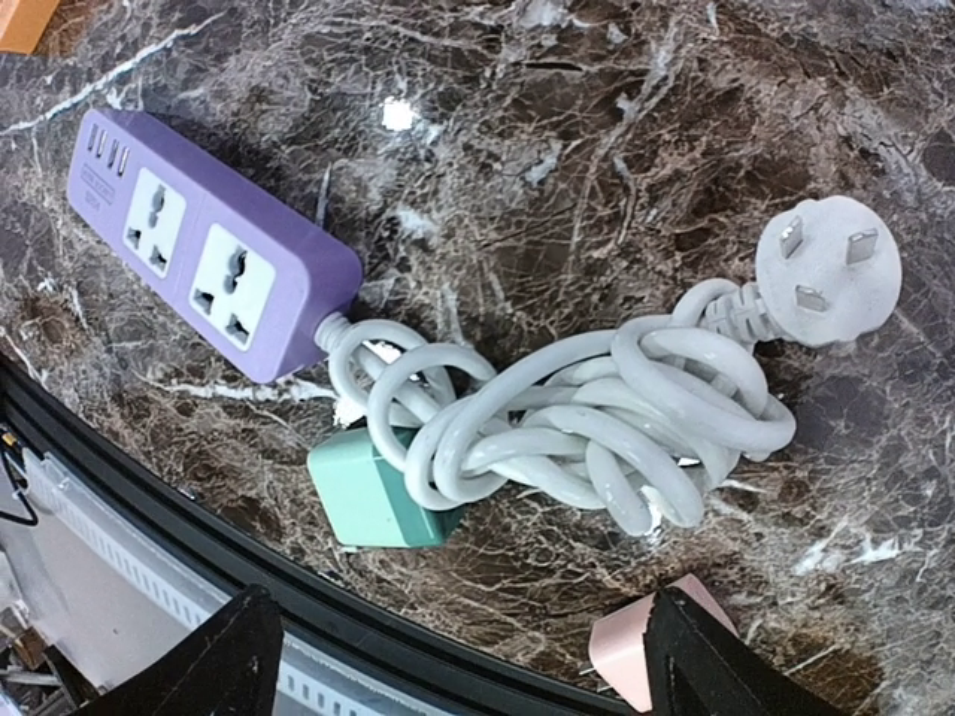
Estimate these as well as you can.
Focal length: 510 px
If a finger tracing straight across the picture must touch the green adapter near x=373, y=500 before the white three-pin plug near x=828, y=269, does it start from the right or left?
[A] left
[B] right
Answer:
A
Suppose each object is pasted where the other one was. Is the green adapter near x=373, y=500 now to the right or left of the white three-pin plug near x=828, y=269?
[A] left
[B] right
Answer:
B
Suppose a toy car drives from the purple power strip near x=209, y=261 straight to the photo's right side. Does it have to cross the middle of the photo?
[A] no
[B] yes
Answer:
B
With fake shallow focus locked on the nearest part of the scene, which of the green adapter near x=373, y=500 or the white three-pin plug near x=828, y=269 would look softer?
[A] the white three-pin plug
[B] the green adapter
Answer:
B
